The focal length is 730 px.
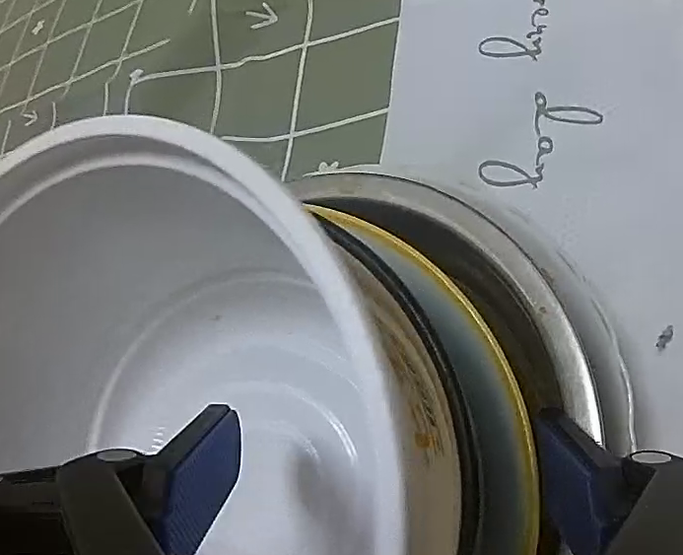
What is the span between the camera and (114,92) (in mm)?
397

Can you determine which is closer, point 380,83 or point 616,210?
point 616,210

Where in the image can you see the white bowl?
[118,332]

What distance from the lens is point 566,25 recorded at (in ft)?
0.839

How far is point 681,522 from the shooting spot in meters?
0.075

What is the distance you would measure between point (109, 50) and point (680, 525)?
1.406 ft

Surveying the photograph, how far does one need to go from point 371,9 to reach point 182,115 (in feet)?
0.350

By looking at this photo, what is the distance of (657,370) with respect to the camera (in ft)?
0.638

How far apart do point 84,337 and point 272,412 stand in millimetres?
48

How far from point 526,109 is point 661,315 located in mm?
93

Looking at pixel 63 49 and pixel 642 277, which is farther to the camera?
pixel 63 49

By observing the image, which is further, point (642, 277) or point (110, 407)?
point (642, 277)

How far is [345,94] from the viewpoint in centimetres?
30.3

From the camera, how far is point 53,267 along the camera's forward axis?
0.156 metres

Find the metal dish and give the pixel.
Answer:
[562, 332]

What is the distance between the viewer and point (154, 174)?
14.4cm

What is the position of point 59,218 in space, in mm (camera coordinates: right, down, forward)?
(-61, -12, 151)

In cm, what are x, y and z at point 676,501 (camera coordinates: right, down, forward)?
(4.1, 2.8, 8.1)

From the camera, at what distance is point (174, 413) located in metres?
0.169
